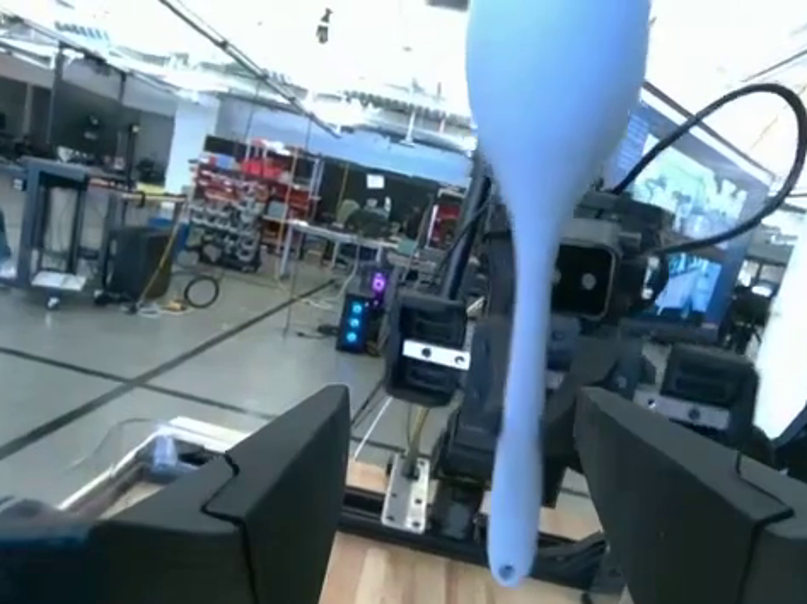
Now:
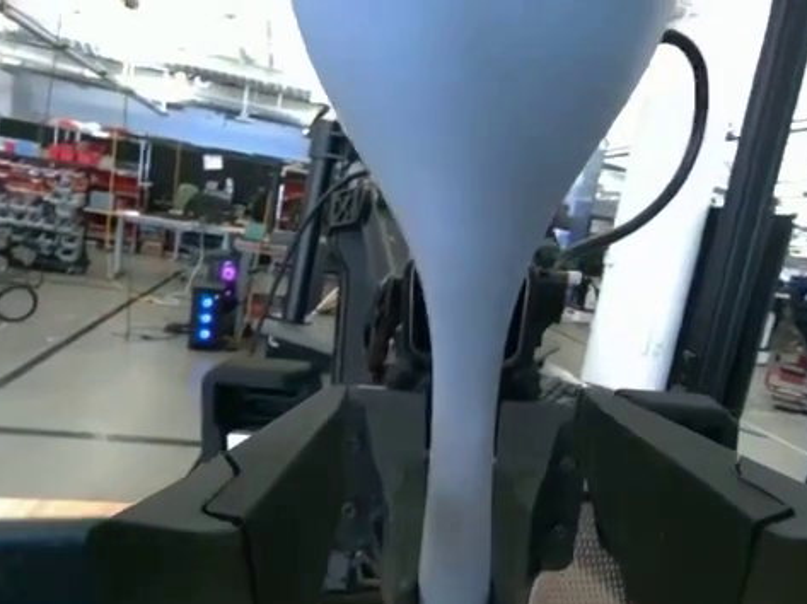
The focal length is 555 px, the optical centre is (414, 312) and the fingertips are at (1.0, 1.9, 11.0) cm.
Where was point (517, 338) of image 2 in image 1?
[604, 302]
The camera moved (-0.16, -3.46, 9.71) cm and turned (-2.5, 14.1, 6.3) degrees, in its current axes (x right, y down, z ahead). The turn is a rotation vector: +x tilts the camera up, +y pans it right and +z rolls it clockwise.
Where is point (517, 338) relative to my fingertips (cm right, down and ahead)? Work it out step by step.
Same point in image 1: (604, 302)
Lens distortion: small
Corrected for the turn = (604, 302) rotated by (2.5, -14.1, -6.3) degrees = (458, 266)
Shift in y = 266 - 338 = -72 px
Pixels from centre = 266 - 312 = -46 px
Depth = (focal length × move down - pixels from centre × move ahead) / shift = (555 × (-3.46) - (-46) × 9.71) / (-72) = (-1920.3 - (-446.66)) / (-72) = -1473.64 / (-72) = 20.5 cm
Right of the camera = (x - centre x) × depth / focal length = (517 - 414) × 20.5 / 555 = 3.8 cm
Down from the camera = (y - centre y) × depth / focal length = (338 - 312) × 20.5 / 555 = 1.0 cm
Offset = (right, down, depth) - fingertips = (3.8, 1.0, 20.5) - (1.0, 1.9, 11.0) = (2.8, -0.9, 9.5) cm
Between the fingers? no
